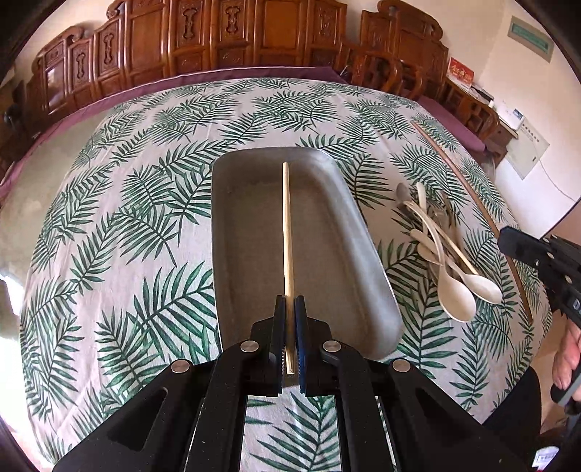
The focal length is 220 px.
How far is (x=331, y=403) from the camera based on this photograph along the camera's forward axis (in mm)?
150

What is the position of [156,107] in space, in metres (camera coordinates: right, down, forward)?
(-0.301, -0.315, 0.362)

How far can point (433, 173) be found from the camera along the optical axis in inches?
13.04

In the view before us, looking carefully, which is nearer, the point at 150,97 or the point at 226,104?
the point at 226,104

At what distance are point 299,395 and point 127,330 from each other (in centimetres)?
16.4

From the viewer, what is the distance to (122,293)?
0.172 m

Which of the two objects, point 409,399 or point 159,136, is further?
point 159,136

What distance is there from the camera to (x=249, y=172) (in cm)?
23.1

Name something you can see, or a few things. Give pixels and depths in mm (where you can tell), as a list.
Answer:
- long grey tray (367,254): 178 mm
- pale chopstick (287,232)
- darker brown chopstick (476,198)
- counter (120,225): 209 mm

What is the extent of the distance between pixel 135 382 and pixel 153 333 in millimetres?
52

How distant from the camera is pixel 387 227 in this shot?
24.9cm

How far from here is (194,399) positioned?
0.197 feet

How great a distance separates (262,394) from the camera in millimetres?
66

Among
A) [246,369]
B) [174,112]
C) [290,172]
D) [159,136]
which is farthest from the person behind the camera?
[174,112]

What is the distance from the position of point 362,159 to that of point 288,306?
0.283m

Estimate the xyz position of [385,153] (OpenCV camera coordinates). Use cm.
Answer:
(16.4, -16.0, 33.4)

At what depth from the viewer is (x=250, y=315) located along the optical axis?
18.2 cm

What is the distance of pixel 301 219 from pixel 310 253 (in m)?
0.040
